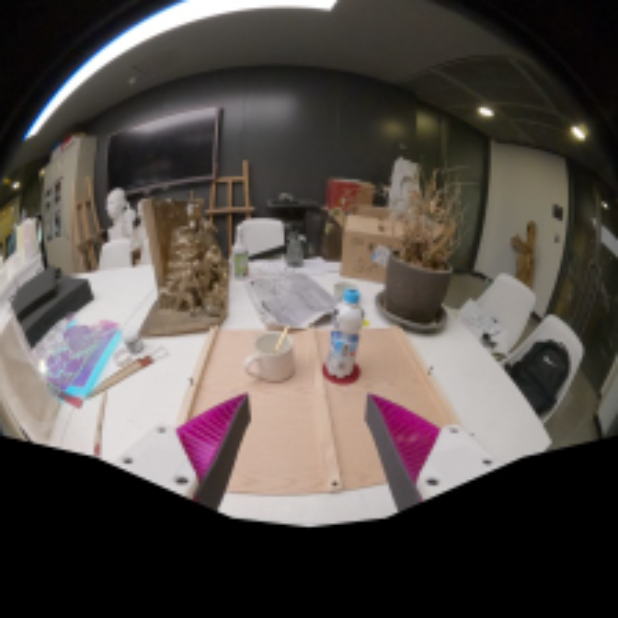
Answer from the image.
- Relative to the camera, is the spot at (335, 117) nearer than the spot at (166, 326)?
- nope
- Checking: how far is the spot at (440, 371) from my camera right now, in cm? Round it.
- 56 centimetres
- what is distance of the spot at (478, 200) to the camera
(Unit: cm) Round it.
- 282 centimetres
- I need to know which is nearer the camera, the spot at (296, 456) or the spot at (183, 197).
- the spot at (296, 456)
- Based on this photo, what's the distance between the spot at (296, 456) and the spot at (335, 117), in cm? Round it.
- 285 centimetres
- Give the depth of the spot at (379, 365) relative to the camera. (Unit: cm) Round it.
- 58 centimetres
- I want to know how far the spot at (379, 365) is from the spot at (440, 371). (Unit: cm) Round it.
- 18 centimetres
